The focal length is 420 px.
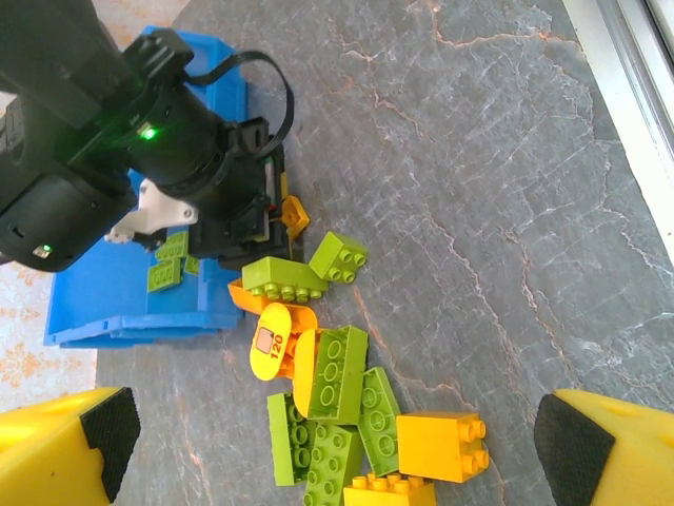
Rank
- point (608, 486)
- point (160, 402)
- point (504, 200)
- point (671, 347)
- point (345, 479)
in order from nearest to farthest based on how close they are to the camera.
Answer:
point (608, 486) < point (671, 347) < point (504, 200) < point (345, 479) < point (160, 402)

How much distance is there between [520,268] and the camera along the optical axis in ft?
0.806

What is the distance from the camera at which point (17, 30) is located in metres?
0.149

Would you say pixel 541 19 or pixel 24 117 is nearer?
pixel 24 117

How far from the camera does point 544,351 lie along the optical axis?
22.9 centimetres

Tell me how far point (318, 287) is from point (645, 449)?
0.268m

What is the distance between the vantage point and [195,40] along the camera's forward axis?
42.8cm

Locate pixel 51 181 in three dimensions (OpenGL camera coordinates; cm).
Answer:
(-14.2, 3.7, -20.8)

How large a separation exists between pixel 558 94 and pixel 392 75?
13.5 cm

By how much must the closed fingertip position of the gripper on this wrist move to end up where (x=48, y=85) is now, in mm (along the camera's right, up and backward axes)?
(-115, 103, -72)

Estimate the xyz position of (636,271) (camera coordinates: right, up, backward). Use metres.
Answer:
(0.155, -0.009, -0.208)

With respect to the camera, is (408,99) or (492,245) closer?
(492,245)

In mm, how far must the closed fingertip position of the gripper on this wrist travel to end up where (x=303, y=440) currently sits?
246

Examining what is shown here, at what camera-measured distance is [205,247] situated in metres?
0.298

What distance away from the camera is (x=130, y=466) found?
1.668 feet

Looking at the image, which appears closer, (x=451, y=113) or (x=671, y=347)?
(x=671, y=347)

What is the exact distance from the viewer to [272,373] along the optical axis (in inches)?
12.75

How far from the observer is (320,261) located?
31.1cm

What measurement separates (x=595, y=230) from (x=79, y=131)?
27.2 centimetres

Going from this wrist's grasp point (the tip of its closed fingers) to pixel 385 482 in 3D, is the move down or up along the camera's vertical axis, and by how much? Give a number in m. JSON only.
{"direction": "down", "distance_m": 0.104}

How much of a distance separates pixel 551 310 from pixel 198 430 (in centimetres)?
36.0

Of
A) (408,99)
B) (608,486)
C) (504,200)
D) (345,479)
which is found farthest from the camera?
(408,99)

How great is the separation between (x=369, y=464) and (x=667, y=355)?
0.190 metres

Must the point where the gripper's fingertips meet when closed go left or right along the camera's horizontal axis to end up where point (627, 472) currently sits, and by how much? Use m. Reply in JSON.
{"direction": "right", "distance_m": 0.047}

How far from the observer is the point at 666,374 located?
19.4 cm

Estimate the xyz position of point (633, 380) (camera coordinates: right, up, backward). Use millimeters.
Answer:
(148, -62, -201)

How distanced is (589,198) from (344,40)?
0.265 m
